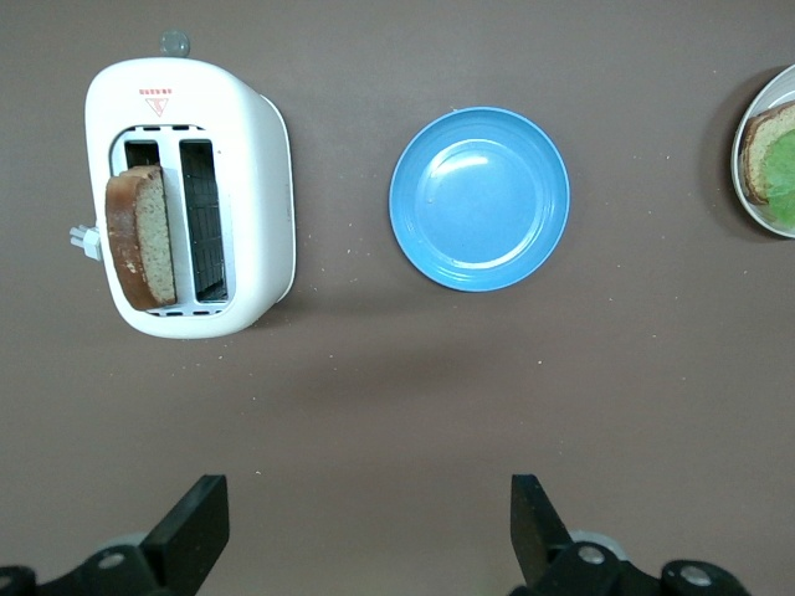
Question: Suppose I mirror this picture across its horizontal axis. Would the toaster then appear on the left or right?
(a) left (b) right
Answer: (a) left

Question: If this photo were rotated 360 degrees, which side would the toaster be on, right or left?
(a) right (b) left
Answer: (b) left

